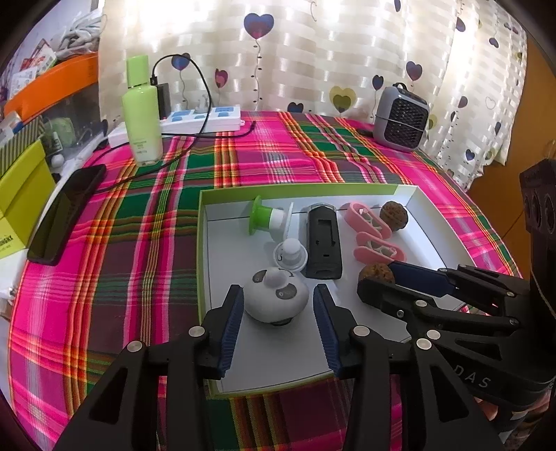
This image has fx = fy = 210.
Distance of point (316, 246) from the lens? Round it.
~6 inches
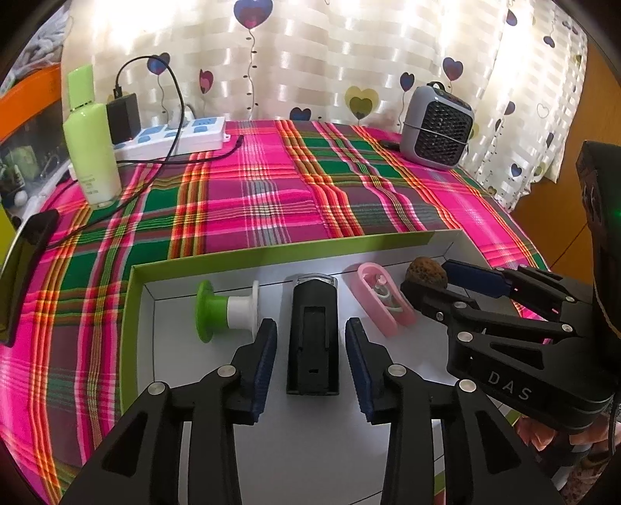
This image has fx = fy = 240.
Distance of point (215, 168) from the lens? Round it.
~9 inches
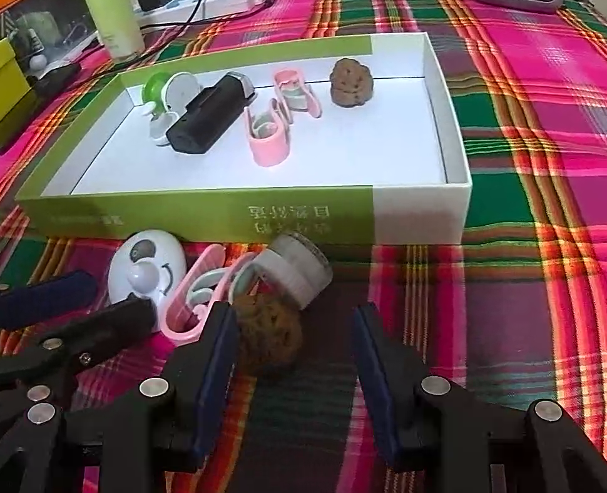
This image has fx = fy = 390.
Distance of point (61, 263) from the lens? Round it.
~8 inches
